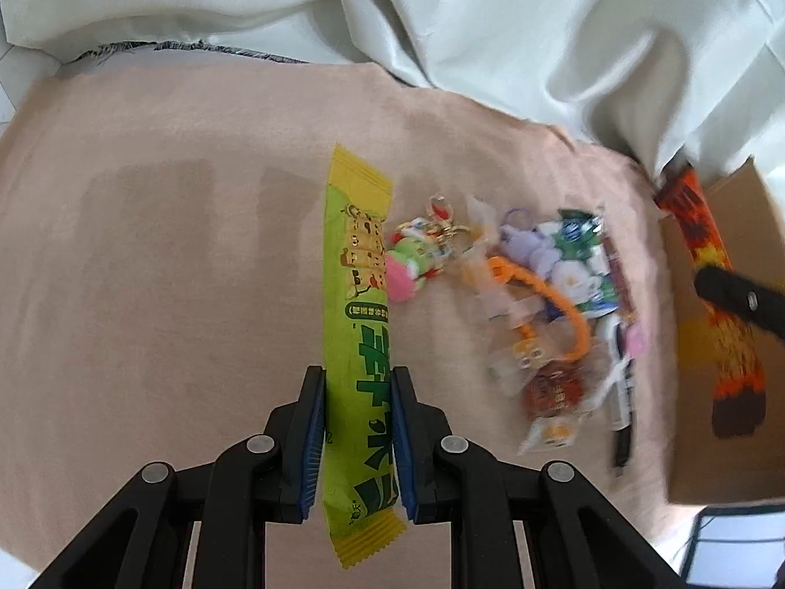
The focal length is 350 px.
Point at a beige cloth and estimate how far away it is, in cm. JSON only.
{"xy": [128, 306], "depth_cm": 16.6}
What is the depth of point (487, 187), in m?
0.243
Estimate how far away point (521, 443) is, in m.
0.181
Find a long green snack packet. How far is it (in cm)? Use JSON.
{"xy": [358, 472], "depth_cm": 10.0}
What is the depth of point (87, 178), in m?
0.185
